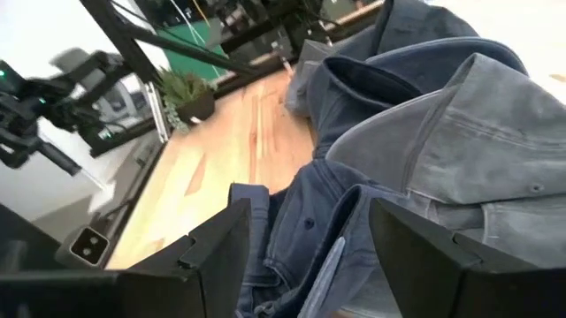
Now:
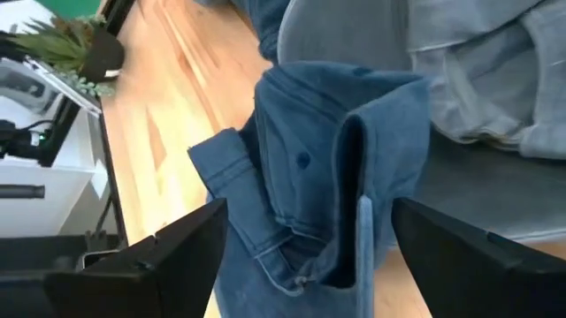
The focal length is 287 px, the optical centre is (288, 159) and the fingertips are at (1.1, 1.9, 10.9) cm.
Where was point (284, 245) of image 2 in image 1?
[257, 288]
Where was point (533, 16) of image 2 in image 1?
[489, 206]
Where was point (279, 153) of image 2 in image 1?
[295, 212]
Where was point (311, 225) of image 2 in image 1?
[289, 272]
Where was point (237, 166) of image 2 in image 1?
[258, 212]
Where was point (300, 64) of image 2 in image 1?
[338, 164]
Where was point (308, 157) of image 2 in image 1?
[312, 223]
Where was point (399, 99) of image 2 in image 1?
[387, 196]
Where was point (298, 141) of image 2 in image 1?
[312, 210]
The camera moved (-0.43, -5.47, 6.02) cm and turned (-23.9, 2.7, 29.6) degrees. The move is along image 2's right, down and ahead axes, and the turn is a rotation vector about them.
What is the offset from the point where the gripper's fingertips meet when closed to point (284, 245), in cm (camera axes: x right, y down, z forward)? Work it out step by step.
In image 1: (257, 288)
Lens distortion: small
With the camera's turn undone = (257, 288) rotated by (23.9, -2.7, -29.6) degrees = (280, 167)
Disparity in y = 167 - 245 = -78 px
Pixels from centre = 167 - 159 = 8 px
Depth = (focal length * move down - pixels from centre * move ahead) / disparity = (287 * (-5.47) - 8 * 6.02) / (-78) = (-1569.89 - 48.16) / (-78) = -1618.05 / (-78) = 20.7 cm
Right of the camera = (x - centre x) * depth / focal length = (284 - 288) * 20.7 / 287 = -0.3 cm
Down from the camera = (y - centre y) * depth / focal length = (245 - 159) * 20.7 / 287 = 6.2 cm
From the fingertips = (right, down, depth) - fingertips = (-0.3, 6.2, 20.7) - (1.1, 1.9, 10.9) = (-1.4, 4.3, 9.8) cm
Between the fingers? no
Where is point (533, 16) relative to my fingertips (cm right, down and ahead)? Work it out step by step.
In image 1: (489, 206)
Lens distortion: small
With the camera's turn undone = (489, 206) rotated by (23.9, -2.7, -29.6) degrees = (453, -21)
Disparity in x = 453 - 533 = -80 px
Pixels from centre = 453 - 288 = 165 px
Depth = (focal length * move right - pixels from centre * move ahead) / disparity = (287 * (-0.43) - 165 * 6.02) / (-80) = (-123.41 - 993.3) / (-80) = -1116.71 / (-80) = 14.0 cm
Right of the camera ≈ 12.1 cm
Down from the camera ≈ -7.1 cm
From the fingertips = (right, down, depth) - fingertips = (12.1, -7.1, 14.0) - (1.1, 1.9, 10.9) = (11.0, -9.0, 3.1) cm
Between the fingers? no
